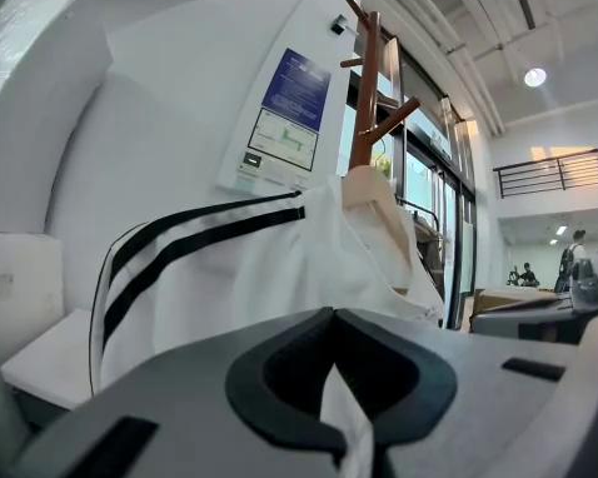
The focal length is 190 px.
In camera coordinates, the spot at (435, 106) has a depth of 247.7 centimeters.
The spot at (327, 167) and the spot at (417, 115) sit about 239.2 centimeters from each other.
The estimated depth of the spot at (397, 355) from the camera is 6.3 centimeters.
